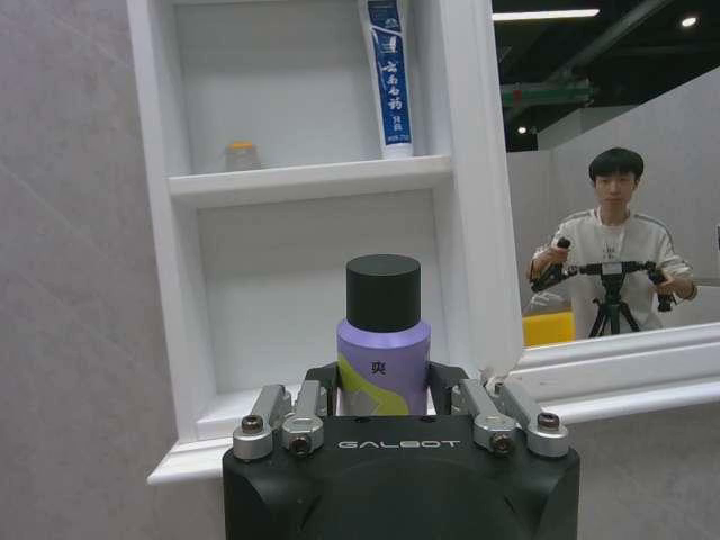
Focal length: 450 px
> Which lies at the greater depth: point (114,208) or the cabinet located at (309,180)?
Point (114,208)
> Which lies at the greater depth: point (158,75) or point (97,92)?
Point (97,92)
> Which lies at the greater depth: point (452,135) or point (240,374)?
Point (240,374)
> Which lies at the greater depth: point (493,201) or point (29,338)?
Point (29,338)
> How much is the distance from the cabinet located at (309,180) to point (97,92), in cm? A rough figure will do.
Approx. 26 cm
